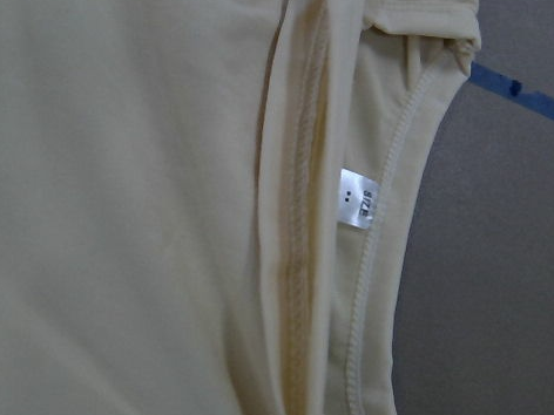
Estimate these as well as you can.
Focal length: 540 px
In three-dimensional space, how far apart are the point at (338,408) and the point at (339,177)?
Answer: 79 millimetres
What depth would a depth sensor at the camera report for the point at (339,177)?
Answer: 196 millimetres
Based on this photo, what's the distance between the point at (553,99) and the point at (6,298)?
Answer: 231 millimetres
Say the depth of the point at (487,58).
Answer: 242 millimetres
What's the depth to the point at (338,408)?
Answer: 180 millimetres
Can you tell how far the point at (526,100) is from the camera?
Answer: 240 millimetres
